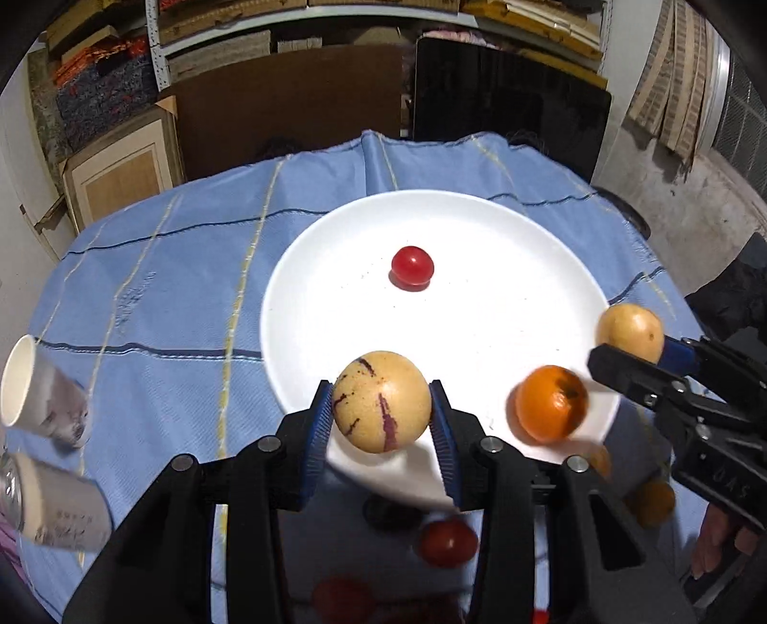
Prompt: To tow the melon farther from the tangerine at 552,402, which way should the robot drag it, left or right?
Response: left

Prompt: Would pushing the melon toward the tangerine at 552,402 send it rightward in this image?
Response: yes

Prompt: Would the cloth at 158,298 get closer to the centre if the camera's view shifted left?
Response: yes

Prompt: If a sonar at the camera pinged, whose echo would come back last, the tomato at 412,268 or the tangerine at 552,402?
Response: the tomato

